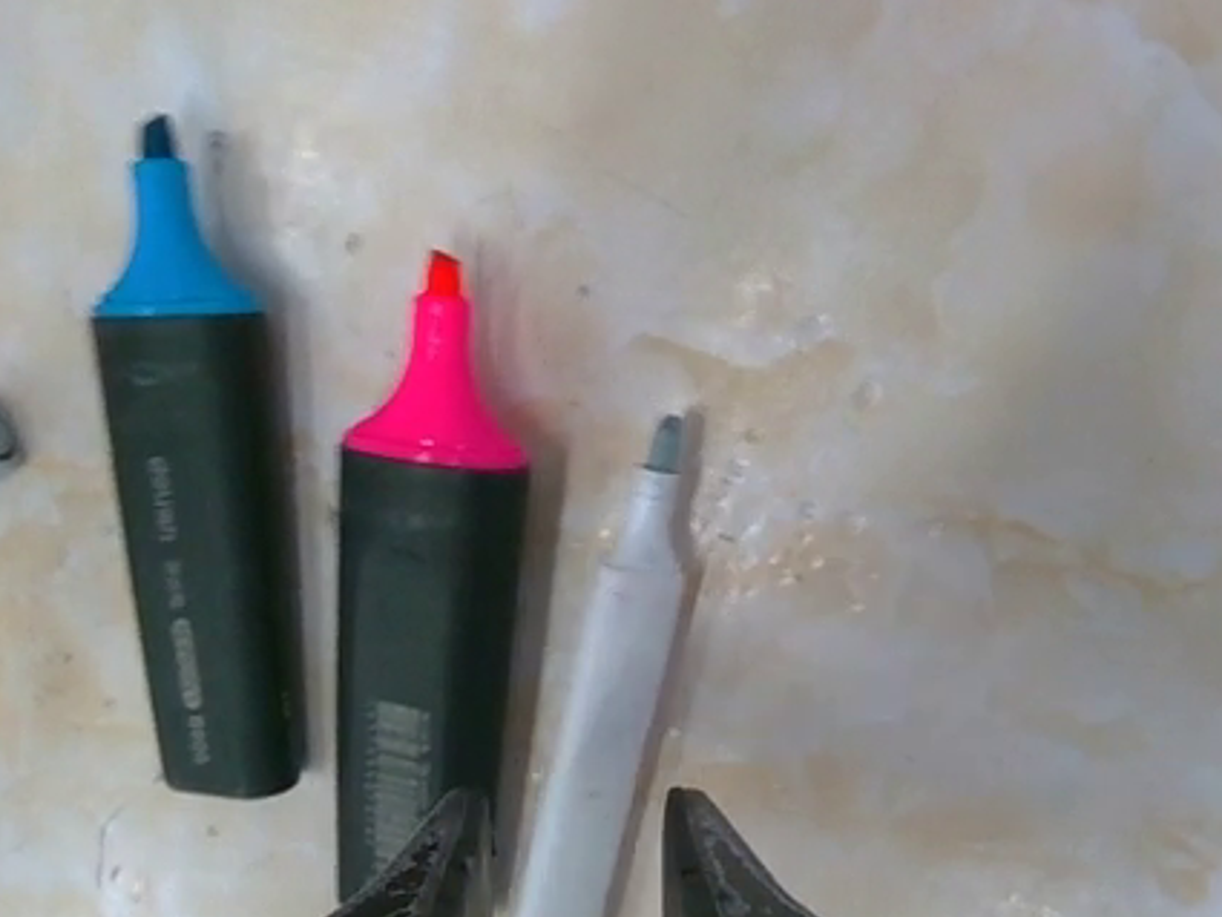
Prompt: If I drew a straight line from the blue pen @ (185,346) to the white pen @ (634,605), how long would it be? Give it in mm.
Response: The straight-line distance between the blue pen @ (185,346) and the white pen @ (634,605) is 72 millimeters.

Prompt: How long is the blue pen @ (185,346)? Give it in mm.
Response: A ruler laid along the blue pen @ (185,346) would read about 98 millimeters.

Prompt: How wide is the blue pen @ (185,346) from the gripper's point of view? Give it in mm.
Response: The blue pen @ (185,346) is roughly 26 millimeters across.

